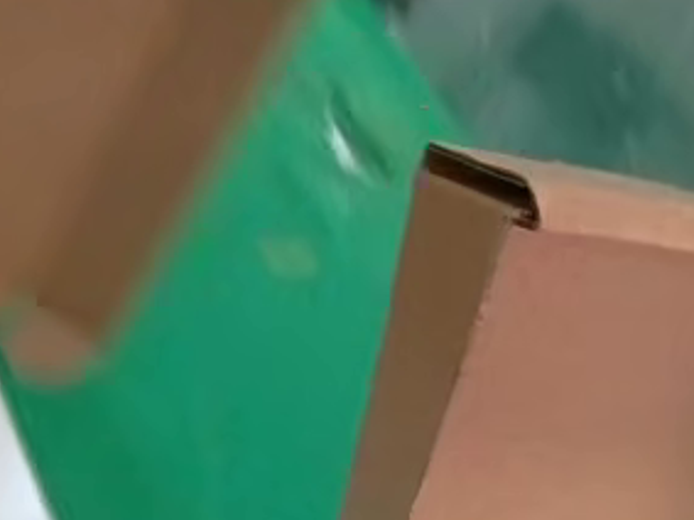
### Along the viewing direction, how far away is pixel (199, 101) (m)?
0.415 metres

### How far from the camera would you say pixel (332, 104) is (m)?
0.891 metres

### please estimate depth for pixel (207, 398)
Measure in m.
0.526 metres

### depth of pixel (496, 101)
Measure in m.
3.047 metres

